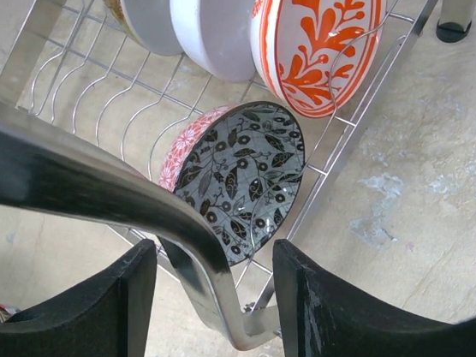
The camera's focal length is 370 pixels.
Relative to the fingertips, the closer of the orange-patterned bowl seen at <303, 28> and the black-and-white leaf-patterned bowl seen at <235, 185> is the black-and-white leaf-patterned bowl.
